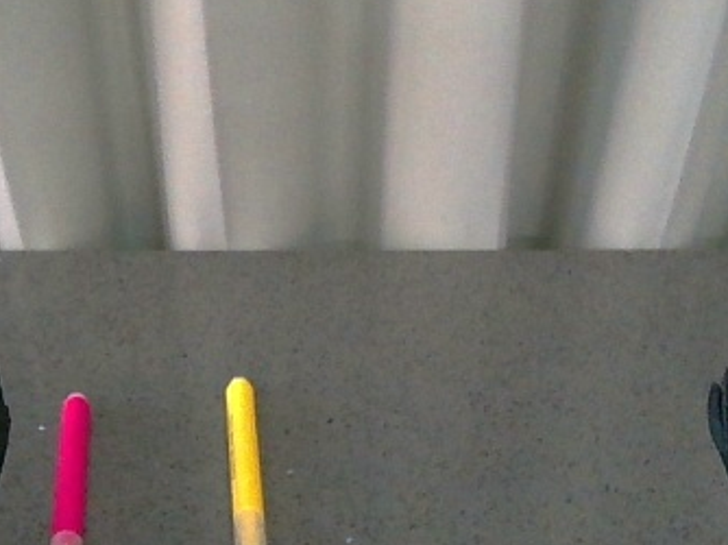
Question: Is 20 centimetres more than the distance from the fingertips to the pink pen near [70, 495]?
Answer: no

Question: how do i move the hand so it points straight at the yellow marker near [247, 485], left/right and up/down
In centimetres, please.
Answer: left by 2.4 centimetres / down by 28.2 centimetres

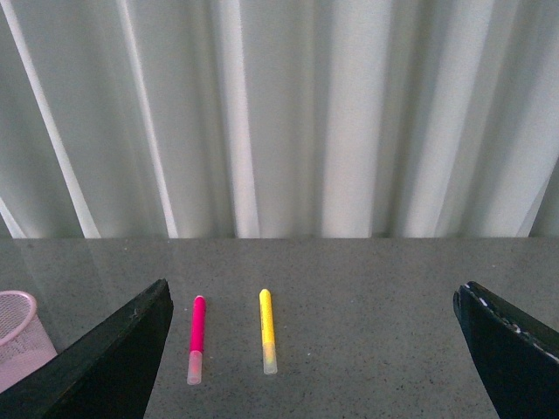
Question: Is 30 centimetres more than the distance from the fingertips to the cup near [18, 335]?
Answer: no

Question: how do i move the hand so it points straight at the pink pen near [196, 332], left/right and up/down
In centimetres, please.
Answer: left by 11.5 centimetres / down by 28.2 centimetres

